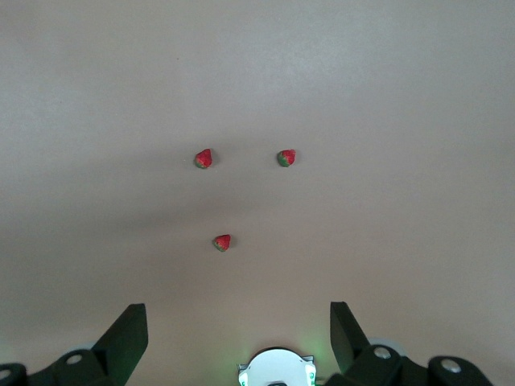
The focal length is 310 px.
the small red strawberry at (203, 158) approach depth from fingertips (millimeters) = 433
the small red strawberry at (203, 158) alignment move from the gripper's centerline (millimeters; positive means left and up) = (91, 77)
